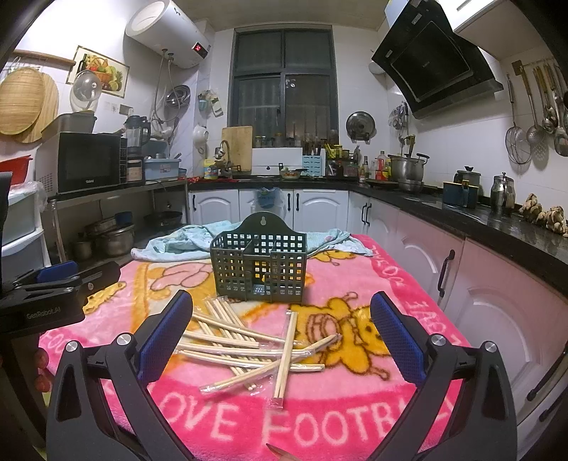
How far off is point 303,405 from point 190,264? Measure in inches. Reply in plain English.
The Euclidean distance from point 190,264 to point 303,405 measures 19.1 inches.
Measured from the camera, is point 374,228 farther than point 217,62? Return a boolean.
False
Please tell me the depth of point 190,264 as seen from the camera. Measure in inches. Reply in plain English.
Along the camera's viewing axis, point 190,264 is 22.4 inches out.
